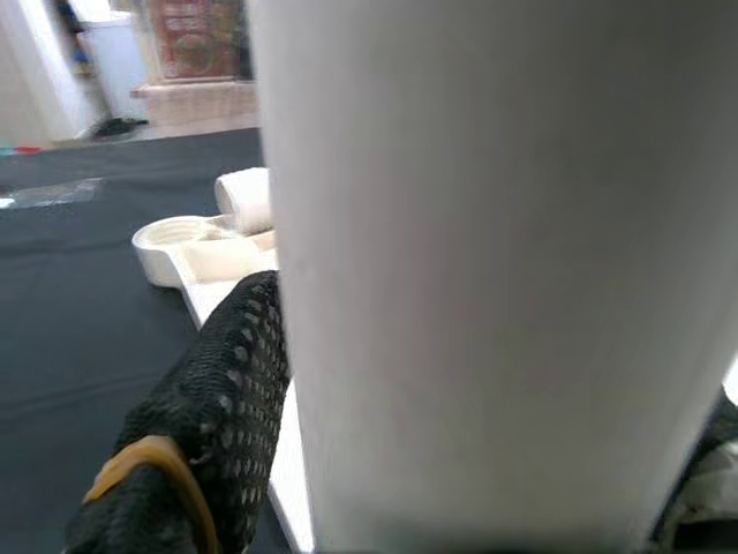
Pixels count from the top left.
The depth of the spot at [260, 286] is 8.1 centimeters.
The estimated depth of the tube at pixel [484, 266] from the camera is 5.0 centimeters.
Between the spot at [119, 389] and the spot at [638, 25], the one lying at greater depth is the spot at [119, 389].
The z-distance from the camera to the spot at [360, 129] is 4.7 centimeters.
